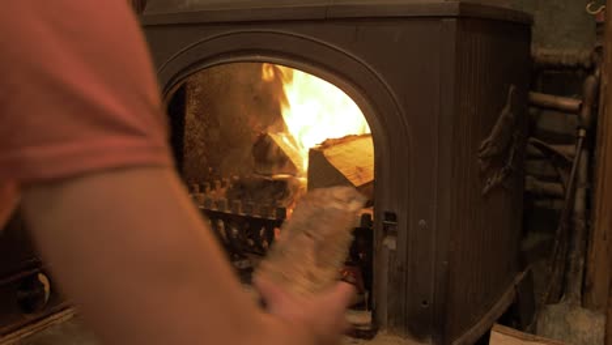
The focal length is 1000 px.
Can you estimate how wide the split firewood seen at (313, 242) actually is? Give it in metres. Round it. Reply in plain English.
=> Around 0.1m, I'd say.
